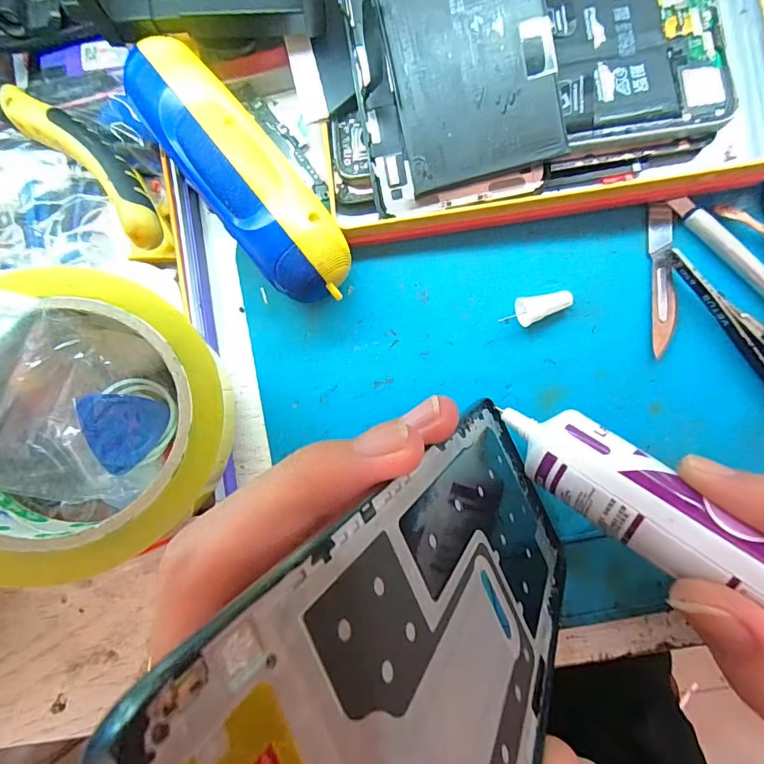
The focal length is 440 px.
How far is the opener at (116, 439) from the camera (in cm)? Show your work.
Endpoints: (78, 419), (169, 419)
True size ≈ 3.3 cm
Size in pixels = 169 - 78 = 91 px
Distance = focal length × true size / size in pixels = 440 × 3.3 / 91 = 16.0 cm
